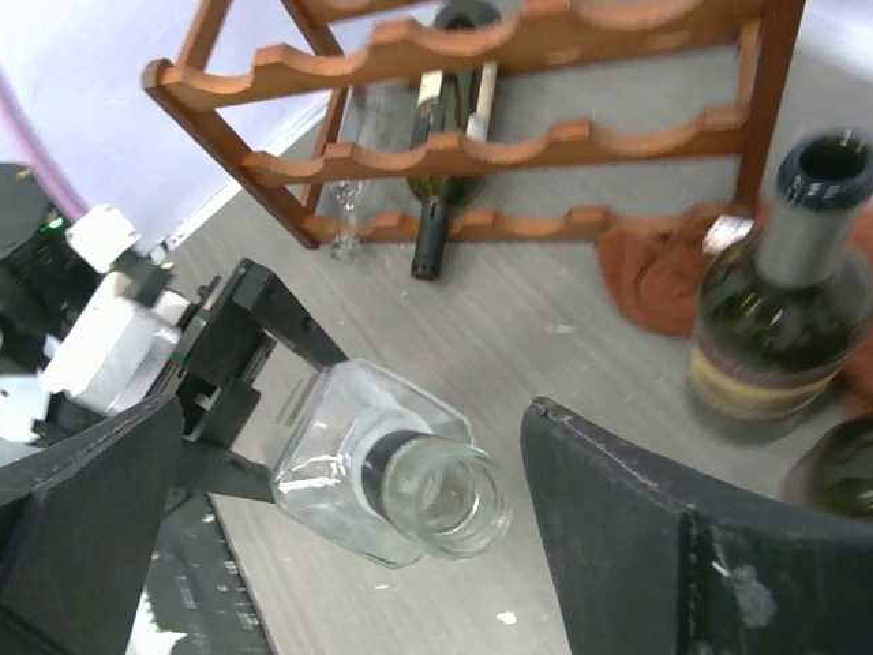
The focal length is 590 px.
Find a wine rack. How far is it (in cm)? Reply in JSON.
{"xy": [600, 33], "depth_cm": 32.5}
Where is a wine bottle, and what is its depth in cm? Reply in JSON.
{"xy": [456, 94], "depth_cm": 57.3}
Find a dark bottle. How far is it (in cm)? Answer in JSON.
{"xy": [785, 314], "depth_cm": 26.4}
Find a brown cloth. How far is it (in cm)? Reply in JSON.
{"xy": [652, 265], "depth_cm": 47.5}
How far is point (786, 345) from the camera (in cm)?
27.2
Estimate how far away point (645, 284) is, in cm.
46.8
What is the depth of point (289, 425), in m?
0.231
